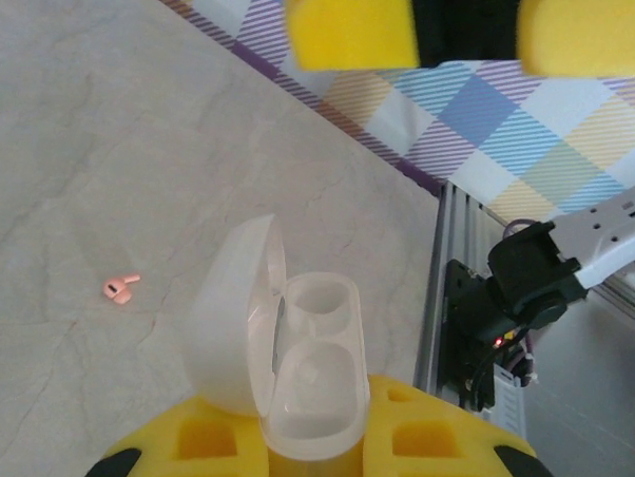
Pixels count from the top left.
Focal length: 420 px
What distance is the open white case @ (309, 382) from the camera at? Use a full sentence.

The open white case @ (309, 382) appears at a camera distance of 0.077 m.

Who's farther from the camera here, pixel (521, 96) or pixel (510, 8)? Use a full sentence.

Of pixel (521, 96) and pixel (510, 8), the one farther from the camera is pixel (521, 96).

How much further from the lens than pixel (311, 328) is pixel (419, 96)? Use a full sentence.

The depth offset of pixel (419, 96) relative to pixel (311, 328) is 0.581 m.

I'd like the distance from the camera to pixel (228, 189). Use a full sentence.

The distance from the camera to pixel (228, 189) is 0.446 m.

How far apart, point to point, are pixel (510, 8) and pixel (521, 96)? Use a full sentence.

The vector from pixel (510, 8) to pixel (521, 96) has a length of 0.558 m.

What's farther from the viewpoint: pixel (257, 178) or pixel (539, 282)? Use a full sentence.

As for pixel (257, 178) and pixel (539, 282), the farther away is pixel (257, 178).

